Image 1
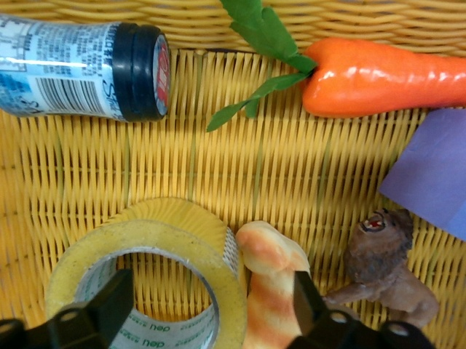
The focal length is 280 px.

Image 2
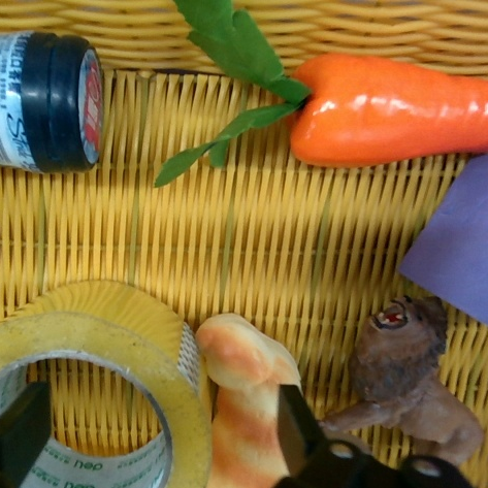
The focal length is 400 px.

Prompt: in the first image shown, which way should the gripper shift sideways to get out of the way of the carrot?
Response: left

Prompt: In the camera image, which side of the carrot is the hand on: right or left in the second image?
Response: left

